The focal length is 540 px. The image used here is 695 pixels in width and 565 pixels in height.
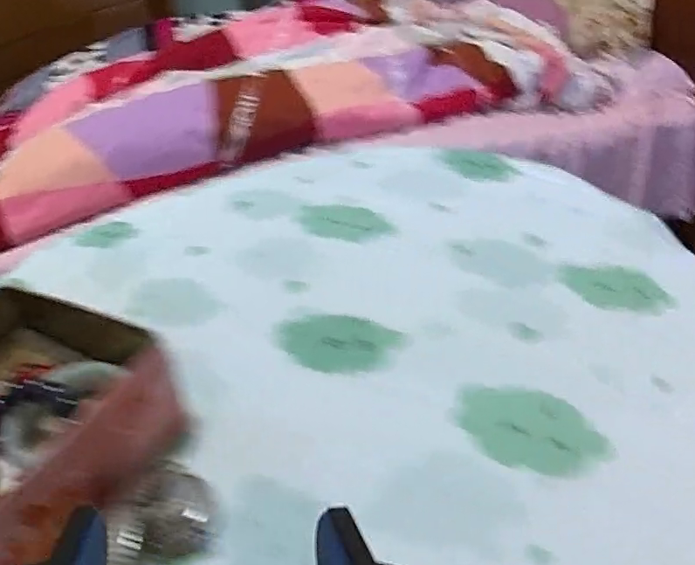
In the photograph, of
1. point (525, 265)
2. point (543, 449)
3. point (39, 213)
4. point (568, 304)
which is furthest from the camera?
point (39, 213)

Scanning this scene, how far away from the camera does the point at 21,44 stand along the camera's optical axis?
2.550m

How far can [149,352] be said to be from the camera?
8.14 inches

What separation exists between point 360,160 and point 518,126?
692 mm

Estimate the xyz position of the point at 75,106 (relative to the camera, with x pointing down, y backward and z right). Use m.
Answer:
(-0.389, -0.969, -0.531)

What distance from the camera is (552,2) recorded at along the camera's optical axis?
4.395 ft

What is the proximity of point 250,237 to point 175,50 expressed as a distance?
918mm

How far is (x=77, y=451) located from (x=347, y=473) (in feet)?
0.352

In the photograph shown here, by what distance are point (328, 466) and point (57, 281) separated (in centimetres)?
25.4

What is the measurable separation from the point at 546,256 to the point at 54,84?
1.710 meters

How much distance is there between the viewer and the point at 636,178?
1.095 m

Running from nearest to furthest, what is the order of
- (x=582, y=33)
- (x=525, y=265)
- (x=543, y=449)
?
(x=543, y=449) < (x=525, y=265) < (x=582, y=33)

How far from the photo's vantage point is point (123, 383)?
0.193m

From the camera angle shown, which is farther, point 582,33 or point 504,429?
point 582,33

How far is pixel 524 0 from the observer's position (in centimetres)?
132.0

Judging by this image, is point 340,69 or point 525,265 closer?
point 525,265

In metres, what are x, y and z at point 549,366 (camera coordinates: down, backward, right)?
(0.036, -0.246, 0.100)

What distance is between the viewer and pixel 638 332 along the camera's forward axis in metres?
0.258

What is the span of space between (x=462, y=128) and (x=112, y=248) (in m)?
0.779

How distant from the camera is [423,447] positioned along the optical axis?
0.215 m

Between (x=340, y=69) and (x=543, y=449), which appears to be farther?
(x=340, y=69)

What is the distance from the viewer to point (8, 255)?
2.405 ft

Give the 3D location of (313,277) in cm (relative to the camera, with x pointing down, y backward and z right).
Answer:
(-0.3, -32.3, -2.0)
